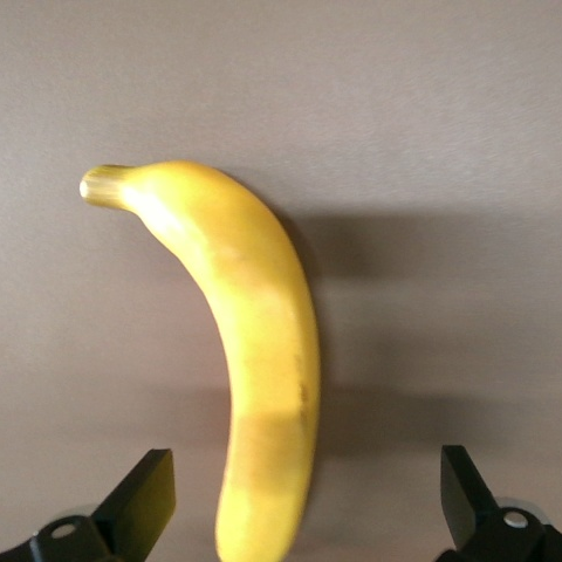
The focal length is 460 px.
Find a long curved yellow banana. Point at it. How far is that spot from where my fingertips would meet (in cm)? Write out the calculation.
Where the fingertips would meet: pixel (310, 457), depth ~ 16.4 cm
Long curved yellow banana: pixel (260, 351), depth ~ 17.2 cm
Forward = object depth - fingertip depth = 17.2 - 16.4 = 0.8 cm
Right of the fingertips ~ -1.9 cm
Down from the fingertips ~ -3.7 cm
Straight-line distance = sqrt(forward**2 + right**2 + down**2) = sqrt(0.8**2 + (-1.9)**2 + (-3.7)**2) = 4.2 cm
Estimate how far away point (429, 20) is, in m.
0.167
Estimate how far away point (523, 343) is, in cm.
18.8
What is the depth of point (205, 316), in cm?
20.5
